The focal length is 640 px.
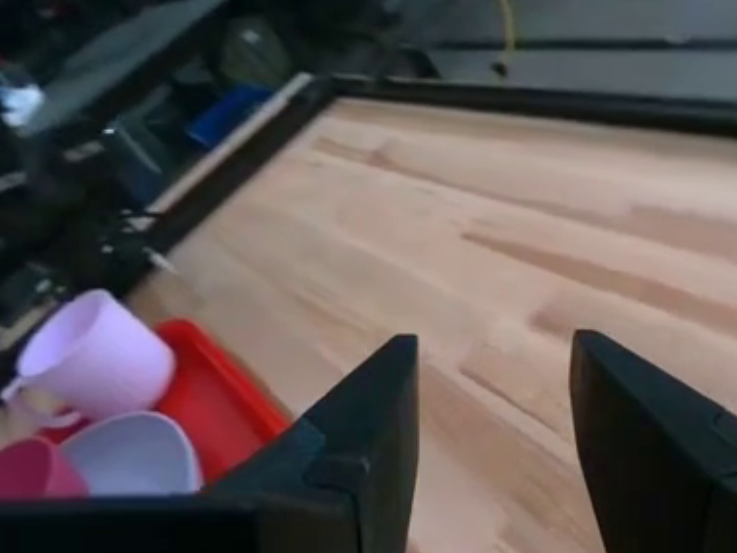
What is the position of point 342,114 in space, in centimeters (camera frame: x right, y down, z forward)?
(-3.2, -20.5, 80.0)

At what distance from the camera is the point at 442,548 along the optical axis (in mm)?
324

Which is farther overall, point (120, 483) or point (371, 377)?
point (120, 483)

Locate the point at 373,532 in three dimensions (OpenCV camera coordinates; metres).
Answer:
(0.001, 0.026, 0.067)

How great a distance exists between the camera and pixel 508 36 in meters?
2.775

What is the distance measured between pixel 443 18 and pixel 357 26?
0.508 metres

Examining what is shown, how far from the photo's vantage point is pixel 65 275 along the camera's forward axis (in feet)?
2.447

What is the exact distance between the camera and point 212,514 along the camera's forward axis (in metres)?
0.036

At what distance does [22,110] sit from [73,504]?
1274 mm

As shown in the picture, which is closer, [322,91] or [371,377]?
[371,377]

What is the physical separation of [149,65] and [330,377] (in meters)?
0.807

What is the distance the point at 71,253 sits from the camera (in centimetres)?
73.5

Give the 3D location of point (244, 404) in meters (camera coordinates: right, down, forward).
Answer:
(-0.088, 0.092, 0.472)

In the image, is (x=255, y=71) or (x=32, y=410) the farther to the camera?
(x=255, y=71)

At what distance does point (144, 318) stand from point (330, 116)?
33.8 centimetres

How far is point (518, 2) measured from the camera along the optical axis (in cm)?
298.7

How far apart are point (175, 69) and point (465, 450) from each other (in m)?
0.943

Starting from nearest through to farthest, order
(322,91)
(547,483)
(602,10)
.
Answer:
(547,483) → (322,91) → (602,10)

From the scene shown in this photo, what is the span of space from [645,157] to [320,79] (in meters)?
0.538

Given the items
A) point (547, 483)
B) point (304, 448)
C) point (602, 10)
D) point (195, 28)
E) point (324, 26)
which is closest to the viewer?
point (304, 448)

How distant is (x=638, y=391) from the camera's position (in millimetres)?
77

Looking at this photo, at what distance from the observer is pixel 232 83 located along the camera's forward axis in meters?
3.526

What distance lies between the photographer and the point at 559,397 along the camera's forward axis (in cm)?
34.4
